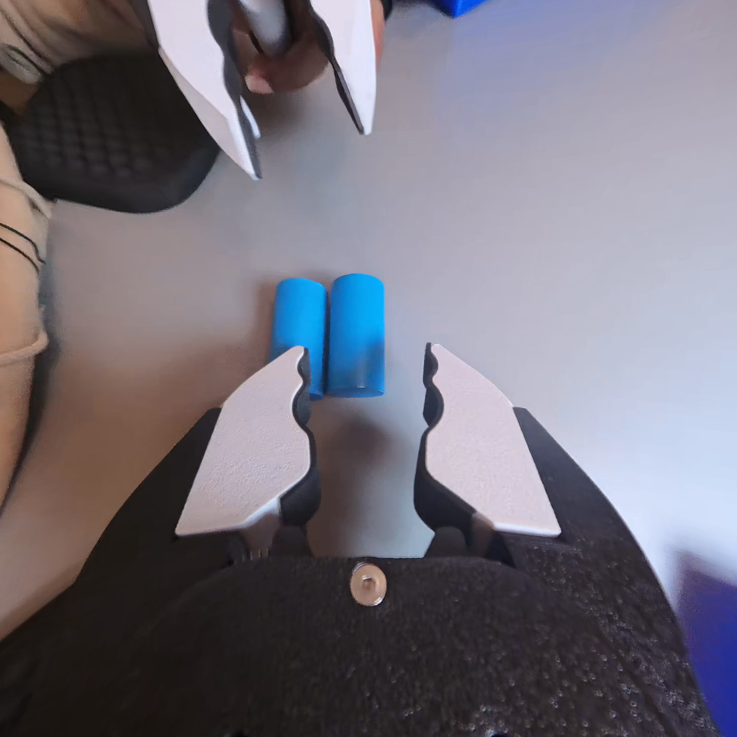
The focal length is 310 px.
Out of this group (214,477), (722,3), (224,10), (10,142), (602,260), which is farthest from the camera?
(10,142)

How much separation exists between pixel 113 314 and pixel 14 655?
0.185m

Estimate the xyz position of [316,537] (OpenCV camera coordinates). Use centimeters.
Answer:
(-2.7, 8.8, 16.0)

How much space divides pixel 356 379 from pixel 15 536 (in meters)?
0.228

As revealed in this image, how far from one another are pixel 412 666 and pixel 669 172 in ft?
0.873

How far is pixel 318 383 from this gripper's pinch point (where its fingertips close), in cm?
2.9

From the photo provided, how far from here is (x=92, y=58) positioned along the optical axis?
0.823 feet

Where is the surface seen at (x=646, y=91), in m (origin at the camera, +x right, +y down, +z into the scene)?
(0.174, -0.174, 0.194)

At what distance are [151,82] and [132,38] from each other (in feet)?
0.147

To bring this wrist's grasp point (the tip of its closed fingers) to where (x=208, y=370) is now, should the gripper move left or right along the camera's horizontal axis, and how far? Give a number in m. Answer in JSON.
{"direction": "left", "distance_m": 0.099}

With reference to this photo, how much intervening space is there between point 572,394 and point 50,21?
0.432m

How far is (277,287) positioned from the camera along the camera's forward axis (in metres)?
0.164

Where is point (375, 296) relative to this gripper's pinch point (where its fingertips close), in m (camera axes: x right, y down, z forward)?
(0.004, -0.028, 0.012)

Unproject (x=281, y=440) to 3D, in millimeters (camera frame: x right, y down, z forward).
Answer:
(-23, 19, 81)

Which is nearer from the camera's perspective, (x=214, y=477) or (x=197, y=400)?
(x=214, y=477)

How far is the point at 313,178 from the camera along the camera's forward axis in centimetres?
21.6

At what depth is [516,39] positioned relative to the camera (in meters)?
0.219

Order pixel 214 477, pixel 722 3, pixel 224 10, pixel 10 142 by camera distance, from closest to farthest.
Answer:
pixel 214 477
pixel 224 10
pixel 722 3
pixel 10 142

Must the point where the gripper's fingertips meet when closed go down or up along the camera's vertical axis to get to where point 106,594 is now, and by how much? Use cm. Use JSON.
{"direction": "down", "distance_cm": 4.6}

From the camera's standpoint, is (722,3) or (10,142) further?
(10,142)

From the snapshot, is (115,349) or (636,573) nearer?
(636,573)

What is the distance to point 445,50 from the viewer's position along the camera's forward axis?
0.741ft

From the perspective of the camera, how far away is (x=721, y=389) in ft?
0.491

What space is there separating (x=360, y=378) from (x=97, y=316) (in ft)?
0.657

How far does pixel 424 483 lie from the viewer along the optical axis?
0.235ft

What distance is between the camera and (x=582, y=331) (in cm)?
16.5

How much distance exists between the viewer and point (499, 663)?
4.2cm
